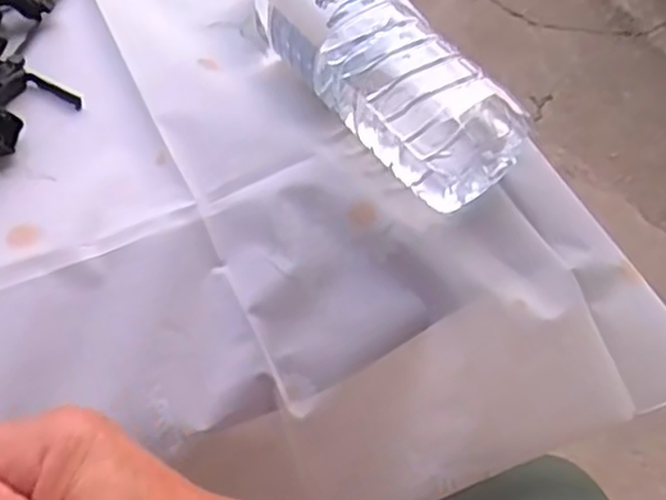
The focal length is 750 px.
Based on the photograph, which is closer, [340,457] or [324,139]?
[340,457]

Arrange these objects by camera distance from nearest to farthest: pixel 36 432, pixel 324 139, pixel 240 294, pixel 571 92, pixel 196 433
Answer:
pixel 36 432 → pixel 196 433 → pixel 240 294 → pixel 324 139 → pixel 571 92

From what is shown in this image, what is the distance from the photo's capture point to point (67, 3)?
17.75 inches

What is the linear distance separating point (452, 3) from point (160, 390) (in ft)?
3.84

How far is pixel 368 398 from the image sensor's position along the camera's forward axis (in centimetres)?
35.2

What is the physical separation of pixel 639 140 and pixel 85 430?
1186mm

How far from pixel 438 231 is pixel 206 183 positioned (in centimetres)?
12.1

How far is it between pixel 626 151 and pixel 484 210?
3.049 ft

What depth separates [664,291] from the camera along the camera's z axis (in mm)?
1068

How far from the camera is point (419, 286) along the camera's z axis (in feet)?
1.22

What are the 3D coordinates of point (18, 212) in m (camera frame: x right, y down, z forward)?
(-0.158, -0.019, 0.369)

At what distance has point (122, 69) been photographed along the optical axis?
425 millimetres

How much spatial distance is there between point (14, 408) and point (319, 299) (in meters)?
0.14

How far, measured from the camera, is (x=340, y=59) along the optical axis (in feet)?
1.29

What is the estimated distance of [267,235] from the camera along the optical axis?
0.37m

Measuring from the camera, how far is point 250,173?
0.39 meters

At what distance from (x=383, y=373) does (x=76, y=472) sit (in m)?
0.16

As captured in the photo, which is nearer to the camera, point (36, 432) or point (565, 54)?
point (36, 432)

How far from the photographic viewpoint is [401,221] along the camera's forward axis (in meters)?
0.38

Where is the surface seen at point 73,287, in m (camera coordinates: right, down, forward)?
(-0.122, 0.018, 0.349)

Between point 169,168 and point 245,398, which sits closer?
point 245,398

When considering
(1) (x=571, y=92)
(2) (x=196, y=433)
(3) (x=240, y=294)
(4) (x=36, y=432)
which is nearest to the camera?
(4) (x=36, y=432)

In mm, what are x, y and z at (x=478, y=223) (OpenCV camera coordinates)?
(75, -14, 394)
